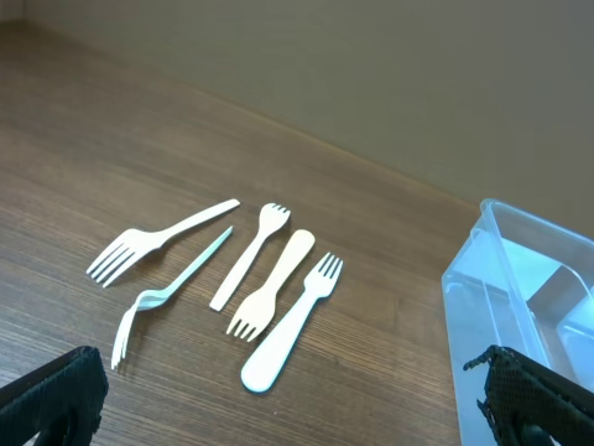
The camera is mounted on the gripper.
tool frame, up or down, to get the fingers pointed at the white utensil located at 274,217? Down
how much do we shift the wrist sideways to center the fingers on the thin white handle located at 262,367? Left by 2.4 centimeters
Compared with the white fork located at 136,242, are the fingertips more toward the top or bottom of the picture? Bottom
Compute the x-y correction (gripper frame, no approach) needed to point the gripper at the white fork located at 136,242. Left by 12.6 centimeters; down by 7.9 centimeters
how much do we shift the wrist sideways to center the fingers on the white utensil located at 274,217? Left by 2.4 centimeters
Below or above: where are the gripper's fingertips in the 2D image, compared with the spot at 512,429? Above
